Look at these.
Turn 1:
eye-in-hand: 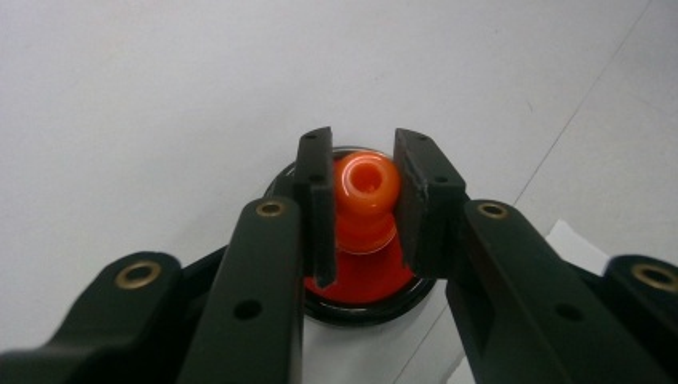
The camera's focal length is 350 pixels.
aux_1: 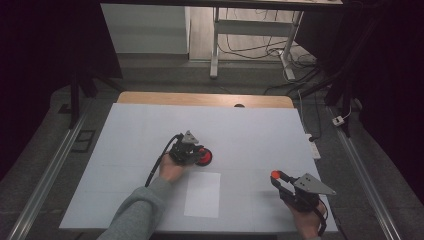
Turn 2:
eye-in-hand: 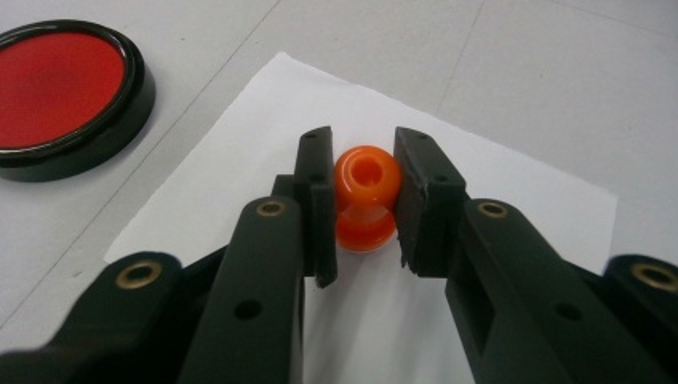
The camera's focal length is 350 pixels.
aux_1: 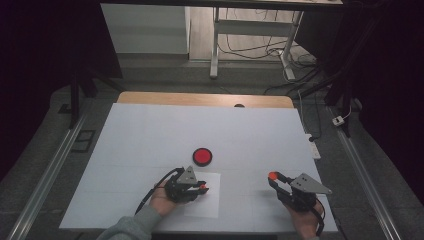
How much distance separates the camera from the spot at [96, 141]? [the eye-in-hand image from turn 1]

Looks like 14.9 cm.

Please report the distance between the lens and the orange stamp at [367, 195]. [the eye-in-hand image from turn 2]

Roughly 9.5 cm from the viewpoint.

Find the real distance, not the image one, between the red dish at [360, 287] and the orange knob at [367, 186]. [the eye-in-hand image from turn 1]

Straight line: 3.6 cm.

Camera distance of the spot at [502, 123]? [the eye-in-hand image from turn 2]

14.0 cm.

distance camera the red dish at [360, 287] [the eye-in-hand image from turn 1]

Its depth is about 11.5 cm.

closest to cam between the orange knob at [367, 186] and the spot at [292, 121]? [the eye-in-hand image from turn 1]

The orange knob at [367, 186] sits closer.

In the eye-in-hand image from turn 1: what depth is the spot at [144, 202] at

Estimated at 13.7 cm.

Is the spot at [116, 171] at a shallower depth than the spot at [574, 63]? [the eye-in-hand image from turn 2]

Yes

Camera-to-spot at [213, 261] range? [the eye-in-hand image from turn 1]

Estimated at 7.2 cm.

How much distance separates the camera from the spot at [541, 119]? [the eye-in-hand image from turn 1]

The spot at [541, 119] sits about 17.0 cm away.

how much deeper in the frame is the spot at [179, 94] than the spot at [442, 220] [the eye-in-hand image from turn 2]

6.1 cm, approximately.

